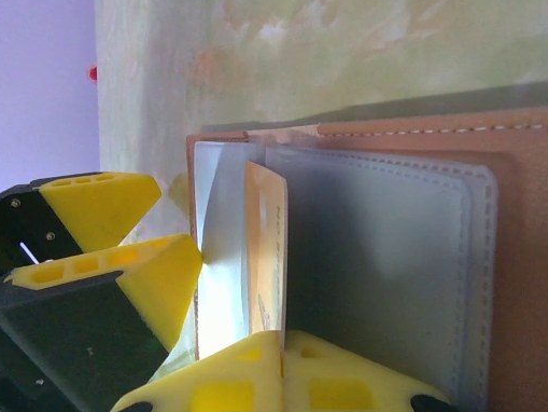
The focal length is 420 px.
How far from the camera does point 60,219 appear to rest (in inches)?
9.23

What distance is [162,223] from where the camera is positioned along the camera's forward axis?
267 mm

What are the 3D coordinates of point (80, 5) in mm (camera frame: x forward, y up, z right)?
(621, 305, -296)

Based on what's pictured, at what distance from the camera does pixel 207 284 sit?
0.573 ft

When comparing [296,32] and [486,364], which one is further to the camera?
[296,32]

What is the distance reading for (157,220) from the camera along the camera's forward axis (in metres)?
0.280

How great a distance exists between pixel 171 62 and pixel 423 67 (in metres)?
0.181

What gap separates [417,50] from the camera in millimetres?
75

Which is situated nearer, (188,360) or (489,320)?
(489,320)

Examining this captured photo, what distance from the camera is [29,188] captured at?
0.229 meters

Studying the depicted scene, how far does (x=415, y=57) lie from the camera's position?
0.247 ft

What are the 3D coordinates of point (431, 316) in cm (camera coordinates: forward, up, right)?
(7.1, -1.8, 2.6)

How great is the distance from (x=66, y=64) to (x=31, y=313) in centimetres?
61.3

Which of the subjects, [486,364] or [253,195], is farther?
[253,195]

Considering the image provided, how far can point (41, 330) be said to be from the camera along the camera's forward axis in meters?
0.126

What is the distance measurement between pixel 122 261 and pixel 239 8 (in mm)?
97

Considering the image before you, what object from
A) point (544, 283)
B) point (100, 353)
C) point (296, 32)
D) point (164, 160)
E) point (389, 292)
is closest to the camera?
point (544, 283)

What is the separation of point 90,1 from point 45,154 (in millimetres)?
246

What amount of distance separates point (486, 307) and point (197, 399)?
4.8cm

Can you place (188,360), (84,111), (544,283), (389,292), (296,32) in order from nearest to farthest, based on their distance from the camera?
(544,283) < (389,292) < (296,32) < (188,360) < (84,111)

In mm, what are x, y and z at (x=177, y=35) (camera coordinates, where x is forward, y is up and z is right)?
(211, 88, -50)

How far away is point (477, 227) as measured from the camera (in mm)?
61

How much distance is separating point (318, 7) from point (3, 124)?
651 mm
